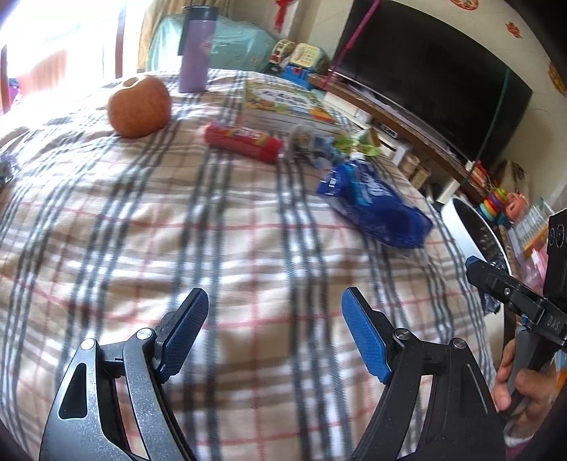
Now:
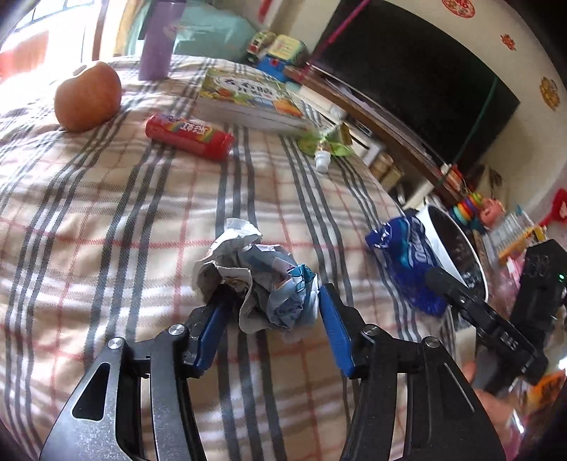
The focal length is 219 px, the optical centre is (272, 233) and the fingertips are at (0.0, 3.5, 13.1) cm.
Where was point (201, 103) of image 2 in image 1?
[246, 113]
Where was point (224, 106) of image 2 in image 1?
[267, 116]
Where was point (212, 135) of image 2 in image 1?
[266, 140]
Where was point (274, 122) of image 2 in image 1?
[312, 129]
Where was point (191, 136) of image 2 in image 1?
[247, 141]
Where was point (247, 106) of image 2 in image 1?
[287, 114]
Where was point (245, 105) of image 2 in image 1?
[285, 114]
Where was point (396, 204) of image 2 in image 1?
[424, 197]
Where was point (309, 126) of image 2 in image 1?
[342, 131]
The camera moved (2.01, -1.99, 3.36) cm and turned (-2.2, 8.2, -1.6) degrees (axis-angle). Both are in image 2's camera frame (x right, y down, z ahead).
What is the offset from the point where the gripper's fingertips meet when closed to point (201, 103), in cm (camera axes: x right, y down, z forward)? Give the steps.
In image 1: (246, 113)
Lens distortion: too large to triangulate
Depth by eye ≈ 23.0 cm
Right of the camera ≈ -9.0 cm
Down from the camera ≈ -16.4 cm
From the fingertips = (right, down, depth) − fingertips = (-9.0, -16.4, 23.0) − (0.0, 3.5, 13.1) = (-9.0, -19.9, 9.9) cm
If I closed now, would that point be between the fingertips? no
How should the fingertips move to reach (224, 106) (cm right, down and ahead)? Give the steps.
In image 1: (267, 116)
Lens distortion: too large to triangulate
Depth by eye ≈ 24.2 cm
Right of the camera ≈ -6.1 cm
Down from the camera ≈ -16.2 cm
From the fingertips = (right, down, depth) − fingertips = (-6.1, -16.2, 24.2) − (0.0, 3.5, 13.1) = (-6.1, -19.7, 11.1) cm
If I closed now, would that point be between the fingertips? no
